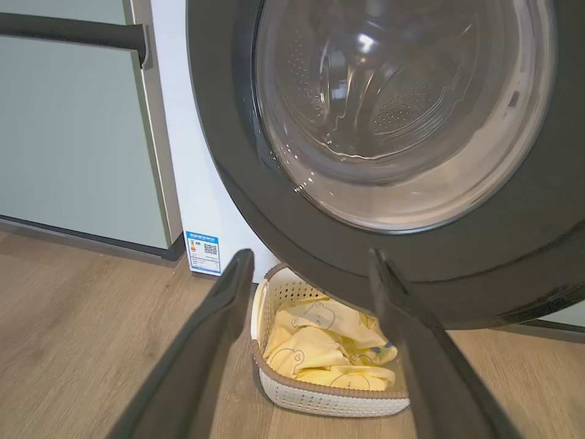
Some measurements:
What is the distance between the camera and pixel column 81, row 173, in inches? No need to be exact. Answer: 22 in
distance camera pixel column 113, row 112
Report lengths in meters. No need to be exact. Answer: 0.47 m
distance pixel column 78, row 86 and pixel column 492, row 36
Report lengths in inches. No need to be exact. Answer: 22 in
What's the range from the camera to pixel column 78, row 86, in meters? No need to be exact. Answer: 0.45 m
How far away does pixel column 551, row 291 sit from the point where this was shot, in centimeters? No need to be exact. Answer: 21 cm
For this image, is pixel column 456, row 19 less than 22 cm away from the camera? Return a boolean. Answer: False
